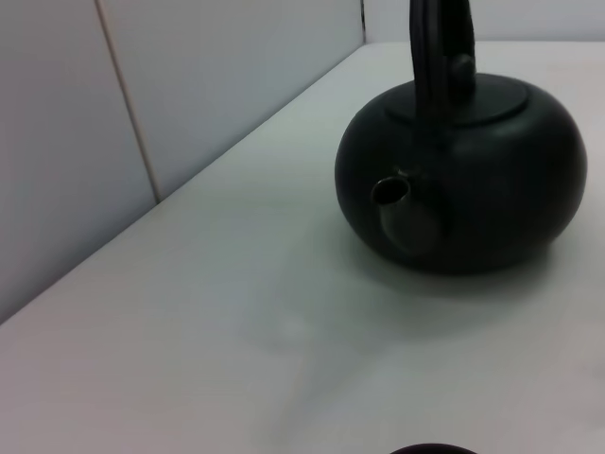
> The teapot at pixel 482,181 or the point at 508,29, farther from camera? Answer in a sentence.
Comparing the teapot at pixel 482,181 with the point at 508,29, the object at greater depth is the point at 508,29.
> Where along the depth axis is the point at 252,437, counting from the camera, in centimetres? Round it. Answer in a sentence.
The camera sees the point at 252,437 at a depth of 25 cm.
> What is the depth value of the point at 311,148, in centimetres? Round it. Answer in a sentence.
The camera is separated from the point at 311,148 by 48 cm.
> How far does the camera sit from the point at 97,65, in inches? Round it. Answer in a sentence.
The point at 97,65 has a depth from the camera of 15 in.
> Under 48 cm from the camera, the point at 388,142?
Yes
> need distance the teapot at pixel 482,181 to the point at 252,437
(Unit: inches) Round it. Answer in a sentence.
The direct distance between the teapot at pixel 482,181 and the point at 252,437 works out to 6 in.
